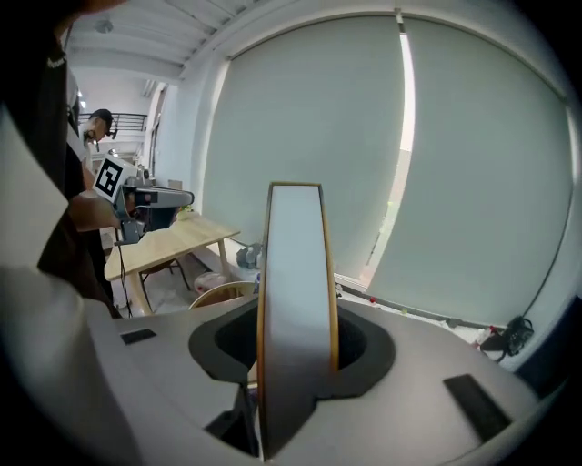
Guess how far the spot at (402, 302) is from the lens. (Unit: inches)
26.9

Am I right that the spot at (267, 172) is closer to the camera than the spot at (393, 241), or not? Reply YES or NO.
NO

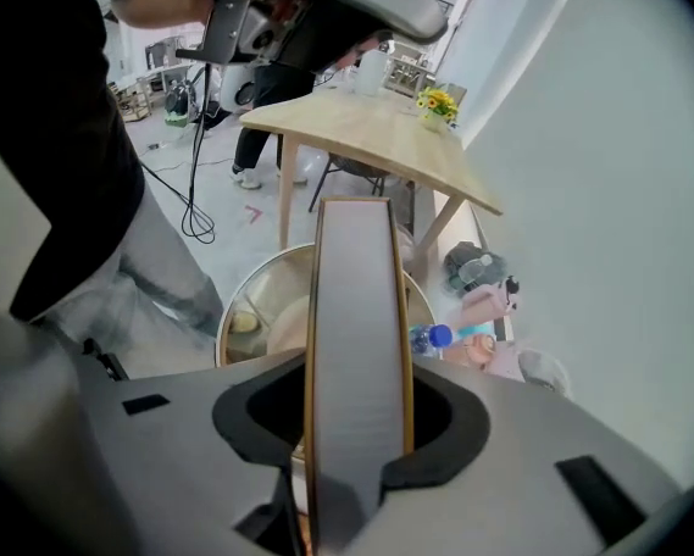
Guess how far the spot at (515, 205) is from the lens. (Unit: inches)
22.5

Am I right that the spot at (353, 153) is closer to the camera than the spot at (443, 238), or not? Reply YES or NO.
YES

